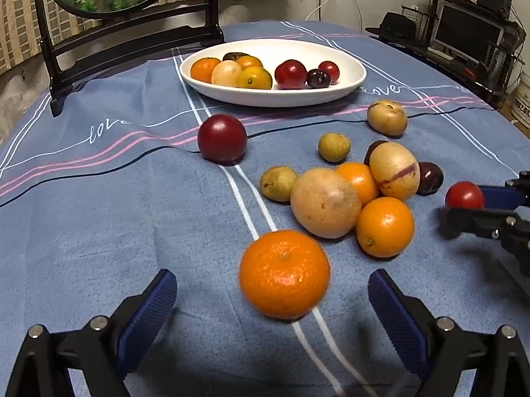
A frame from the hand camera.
Range to the mandarin near [284, 269]?
a) 5.2 cm b) 10.9 cm
b) 10.9 cm
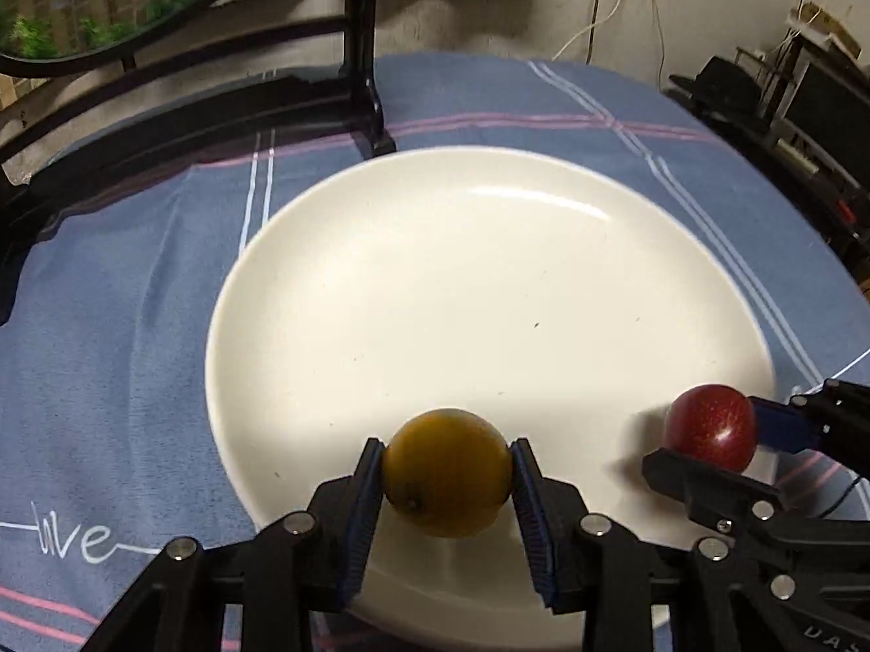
Range to the red fruit near [709, 425]?
a) 11.3 cm b) 5.2 cm
a) 11.3 cm
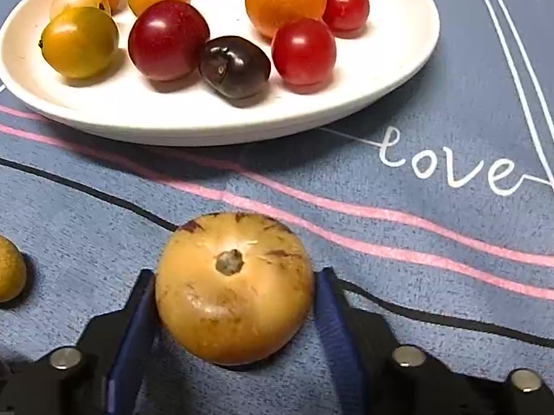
Range to the white plate?
a) 29.4 cm b) 13.6 cm c) 6.3 cm d) 63.6 cm
b) 13.6 cm
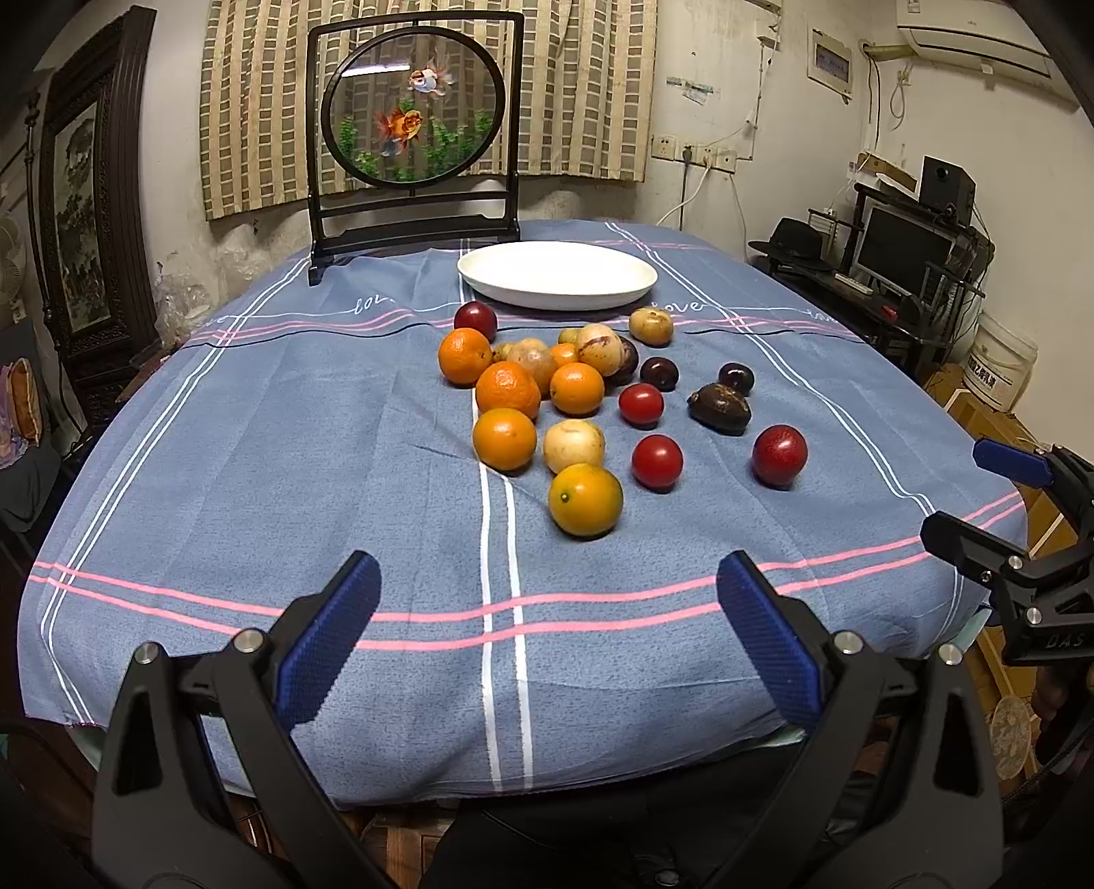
Range to the yellow-orange round fruit near [503, 436]?
a) 24.0 cm b) 14.8 cm
a) 24.0 cm
